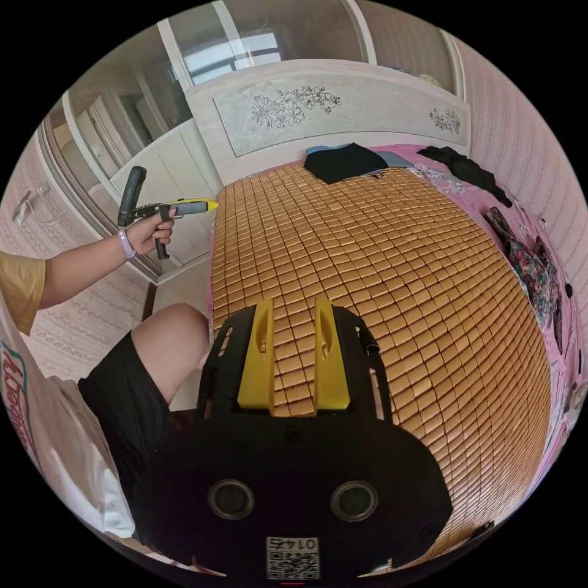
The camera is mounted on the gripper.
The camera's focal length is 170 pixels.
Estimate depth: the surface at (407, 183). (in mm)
466 mm or so.
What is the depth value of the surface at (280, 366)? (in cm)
That's 27.1 cm.
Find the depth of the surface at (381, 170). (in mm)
About 510 mm.
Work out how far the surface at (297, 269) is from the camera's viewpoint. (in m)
It's roughly 0.354 m from the lens.
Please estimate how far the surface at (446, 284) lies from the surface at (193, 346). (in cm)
They're about 54.2 cm apart.
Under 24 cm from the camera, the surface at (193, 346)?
no
